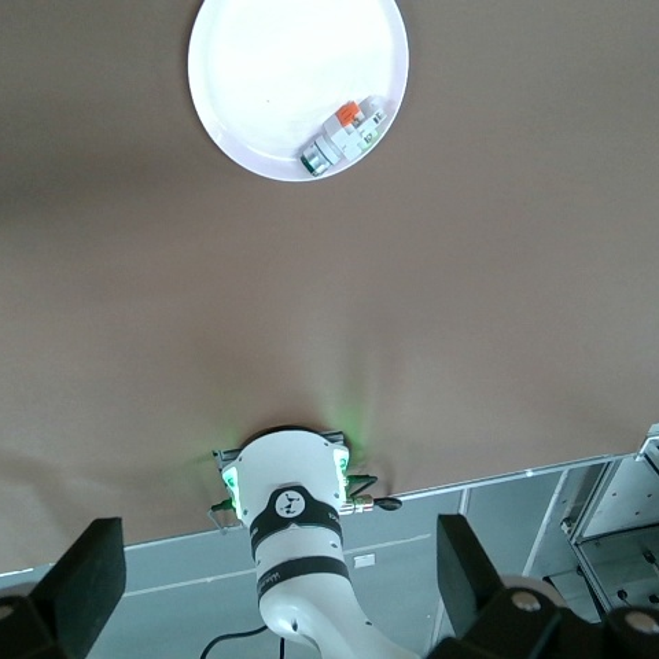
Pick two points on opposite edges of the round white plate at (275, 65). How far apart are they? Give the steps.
Actual size ~ 18.5 cm
Edge pixels: (191, 90), (404, 90)
Size in pixels = 404 - 191 = 213 px
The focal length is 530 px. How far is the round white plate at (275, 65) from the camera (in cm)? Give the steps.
Depth = focal length * actual size / size in pixels = 530 * 18.5 / 213 = 46.0 cm
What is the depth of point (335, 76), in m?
0.462
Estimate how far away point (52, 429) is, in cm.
67.9
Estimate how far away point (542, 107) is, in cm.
51.3
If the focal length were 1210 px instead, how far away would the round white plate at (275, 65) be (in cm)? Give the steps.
Depth = focal length * actual size / size in pixels = 1210 * 18.5 / 213 = 105.1 cm
